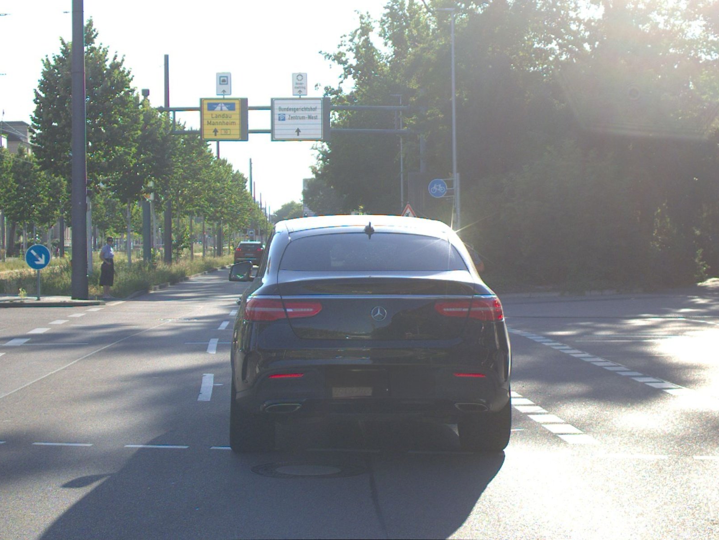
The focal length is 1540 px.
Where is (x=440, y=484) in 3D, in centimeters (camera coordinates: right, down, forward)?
(52, 137, 994)

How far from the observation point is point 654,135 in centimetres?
4858

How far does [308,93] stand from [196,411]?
47836 millimetres

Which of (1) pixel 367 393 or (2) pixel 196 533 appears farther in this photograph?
(1) pixel 367 393

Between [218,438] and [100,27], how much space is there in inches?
1392

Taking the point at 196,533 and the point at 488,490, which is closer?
the point at 196,533

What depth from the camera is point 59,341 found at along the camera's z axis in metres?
22.9

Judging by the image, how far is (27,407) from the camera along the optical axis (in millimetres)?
14176

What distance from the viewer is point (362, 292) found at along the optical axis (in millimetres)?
9914

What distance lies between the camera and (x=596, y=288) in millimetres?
42894

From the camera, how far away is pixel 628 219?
147 feet

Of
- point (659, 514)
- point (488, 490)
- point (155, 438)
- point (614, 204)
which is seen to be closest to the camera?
point (659, 514)

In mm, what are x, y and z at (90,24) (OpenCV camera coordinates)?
(-6965, -6298, 39839)

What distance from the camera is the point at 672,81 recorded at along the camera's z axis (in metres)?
53.3

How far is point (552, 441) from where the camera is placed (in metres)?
12.0

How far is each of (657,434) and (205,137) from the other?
6423 cm

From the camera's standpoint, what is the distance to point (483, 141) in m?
51.0

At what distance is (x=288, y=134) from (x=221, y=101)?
2910 millimetres

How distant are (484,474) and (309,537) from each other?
7.53 feet

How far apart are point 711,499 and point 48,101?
3814 cm

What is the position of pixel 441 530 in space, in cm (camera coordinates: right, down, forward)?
(45, 142, 849)

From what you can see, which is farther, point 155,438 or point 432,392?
point 155,438

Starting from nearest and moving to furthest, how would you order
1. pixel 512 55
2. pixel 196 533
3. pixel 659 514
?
pixel 196 533 < pixel 659 514 < pixel 512 55
